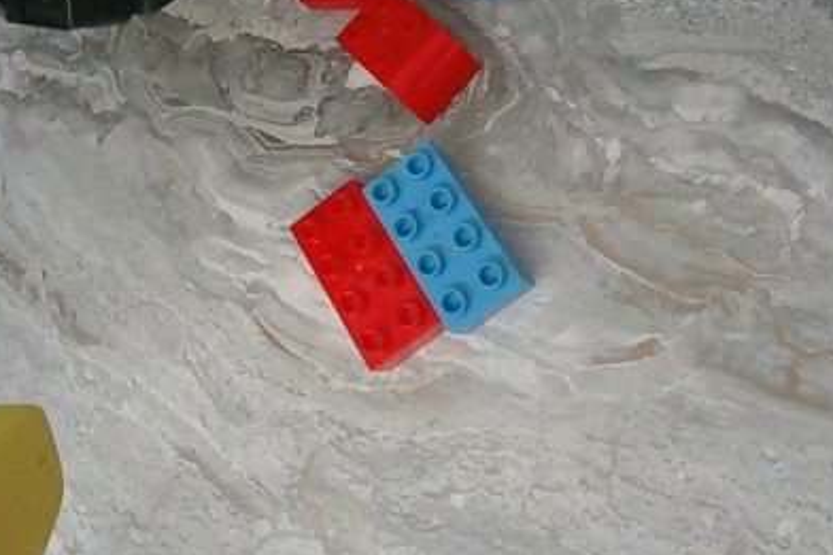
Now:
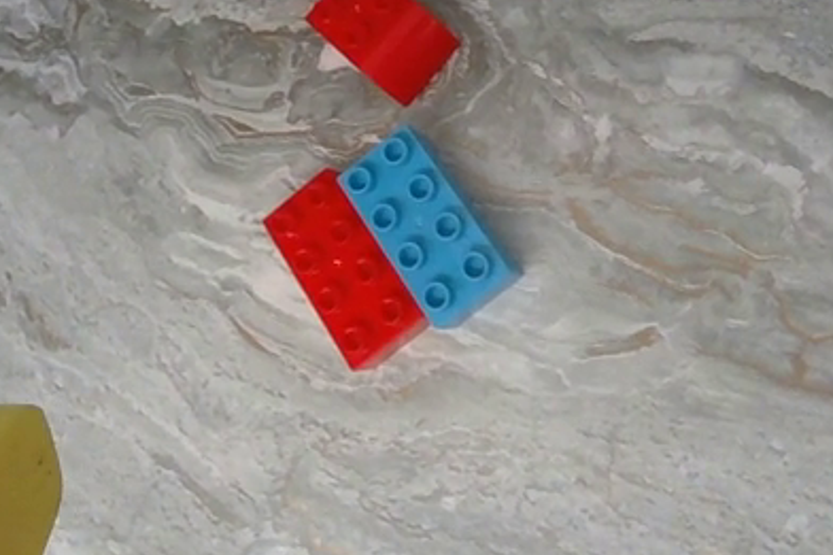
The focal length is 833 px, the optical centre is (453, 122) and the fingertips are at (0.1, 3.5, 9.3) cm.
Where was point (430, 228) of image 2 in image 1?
[448, 238]
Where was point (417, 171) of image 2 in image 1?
[438, 184]
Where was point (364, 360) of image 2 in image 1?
[382, 361]
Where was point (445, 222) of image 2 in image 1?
[462, 233]
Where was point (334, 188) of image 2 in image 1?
[359, 198]
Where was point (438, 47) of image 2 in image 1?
[460, 70]
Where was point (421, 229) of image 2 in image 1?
[440, 239]
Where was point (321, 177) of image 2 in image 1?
[346, 188]
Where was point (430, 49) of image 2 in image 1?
[452, 72]
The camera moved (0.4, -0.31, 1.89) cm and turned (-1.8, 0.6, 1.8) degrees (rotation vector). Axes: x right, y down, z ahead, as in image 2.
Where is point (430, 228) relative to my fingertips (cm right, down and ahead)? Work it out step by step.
Same point in image 1: (448, 238)
Lens distortion: small
Corrected for the turn = (448, 238) rotated by (1.8, -0.6, -1.8) degrees = (443, 212)
Parallax in y = 212 - 228 = -16 px
Pixels from centre = 212 - 122 = 90 px
Depth = (focal length · move down - pixels from centre · move ahead) / parallax = (833 · (-0.31) - 90 · 1.89) / (-16) = (-258.23 - 170.1) / (-16) = -428.33 / (-16) = 26.8 cm
Right of the camera = (x - centre x) · depth / focal length = (430 - 453) · 26.8 / 833 = -0.7 cm
Down from the camera = (y - centre y) · depth / focal length = (228 - 122) · 26.8 / 833 = 3.4 cm
From the fingertips = (right, down, depth) - fingertips = (-0.7, 3.4, 26.8) - (0.1, 3.5, 9.3) = (-0.8, -0.1, 17.5) cm
Would closing now pinch that exact spot? no
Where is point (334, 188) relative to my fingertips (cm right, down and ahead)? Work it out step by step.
Same point in image 1: (359, 198)
Lens distortion: small
Corrected for the turn = (359, 198) rotated by (1.8, -0.6, -1.8) degrees = (352, 175)
Parallax in x = 352 - 334 = 18 px
Pixels from centre = 352 - 453 = -101 px
Depth = (focal length · move right - pixels from centre · move ahead) / parallax = (833 · 0.4 - (-101) · 1.89) / 18 = (333.2 - (-190.89)) / 18 = 524.09 / 18 = 29.1 cm
Right of the camera = (x - centre x) · depth / focal length = (334 - 453) · 29.1 / 833 = -4.2 cm
Down from the camera = (y - centre y) · depth / focal length = (188 - 122) · 29.1 / 833 = 2.3 cm
From the fingertips = (right, down, depth) - fingertips = (-4.2, 2.3, 29.1) - (0.1, 3.5, 9.3) = (-4.3, -1.2, 19.8) cm
Would closing now pinch that exact spot? no
